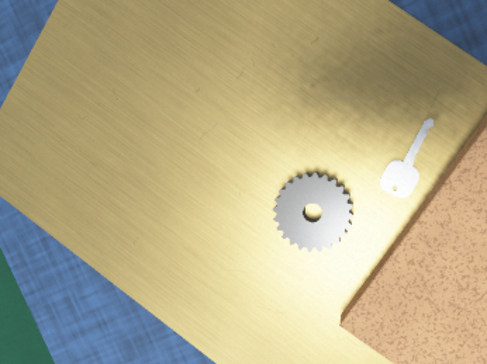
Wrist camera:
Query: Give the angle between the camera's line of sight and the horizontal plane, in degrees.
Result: 75°.
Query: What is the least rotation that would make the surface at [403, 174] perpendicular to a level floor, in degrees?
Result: 90°.
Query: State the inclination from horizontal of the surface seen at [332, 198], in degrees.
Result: 0°.
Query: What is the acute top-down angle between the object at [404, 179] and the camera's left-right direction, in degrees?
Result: 65°.
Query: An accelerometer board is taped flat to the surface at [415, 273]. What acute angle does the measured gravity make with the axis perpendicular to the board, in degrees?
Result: 0°.
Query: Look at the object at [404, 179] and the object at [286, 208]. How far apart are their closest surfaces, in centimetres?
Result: 2.1 cm.
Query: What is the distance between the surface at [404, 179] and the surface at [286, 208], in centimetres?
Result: 8.0 cm.
